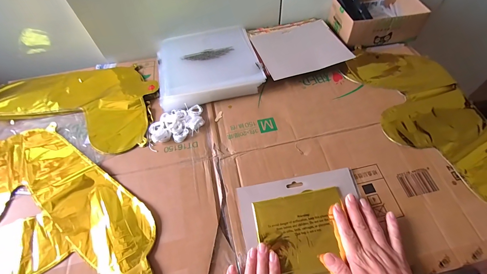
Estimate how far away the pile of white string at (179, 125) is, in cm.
46.2
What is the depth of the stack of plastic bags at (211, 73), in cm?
54.1
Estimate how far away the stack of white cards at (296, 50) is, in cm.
55.8
